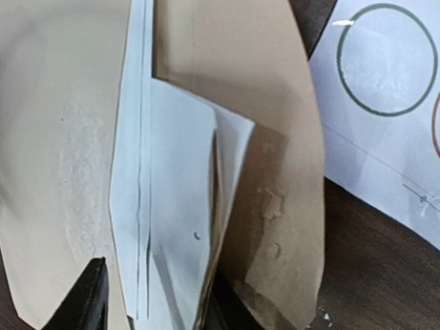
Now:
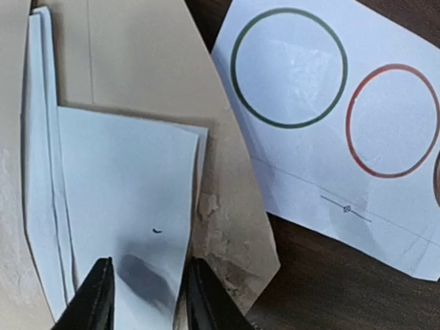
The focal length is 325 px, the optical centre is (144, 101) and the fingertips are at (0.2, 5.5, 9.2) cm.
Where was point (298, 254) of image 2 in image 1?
[373, 239]
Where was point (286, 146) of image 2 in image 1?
[379, 132]
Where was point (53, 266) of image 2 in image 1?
[131, 242]
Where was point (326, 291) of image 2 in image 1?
[390, 278]
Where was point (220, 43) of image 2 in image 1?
[329, 30]
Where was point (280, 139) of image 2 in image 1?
[373, 125]
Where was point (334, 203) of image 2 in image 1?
[413, 192]
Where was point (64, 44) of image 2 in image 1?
[168, 15]
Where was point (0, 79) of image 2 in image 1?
[99, 46]
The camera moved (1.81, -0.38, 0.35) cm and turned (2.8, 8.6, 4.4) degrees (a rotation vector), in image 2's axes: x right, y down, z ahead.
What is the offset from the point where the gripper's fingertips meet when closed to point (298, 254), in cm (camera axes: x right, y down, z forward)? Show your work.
In image 1: (373, 239)
Lens distortion: too large to triangulate
Depth by eye ≈ 8.7 cm
Right of the camera ≈ 4.9 cm
Down from the camera ≈ 4.8 cm
From the fingertips = (right, down, depth) - fingertips = (4.9, 4.8, 8.7) - (0.2, 5.5, 9.2) = (4.7, -0.7, -0.5) cm
Between the fingers? maybe
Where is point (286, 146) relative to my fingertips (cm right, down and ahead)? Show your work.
In image 1: (379, 132)
Lens distortion: too large to triangulate
Depth by eye ≈ 8.5 cm
Right of the camera ≈ 4.0 cm
Down from the camera ≈ 1.3 cm
From the fingertips = (right, down, depth) - fingertips = (4.0, 1.3, 8.5) - (0.2, 5.5, 9.2) = (3.8, -4.2, -0.7) cm
Between the fingers? no
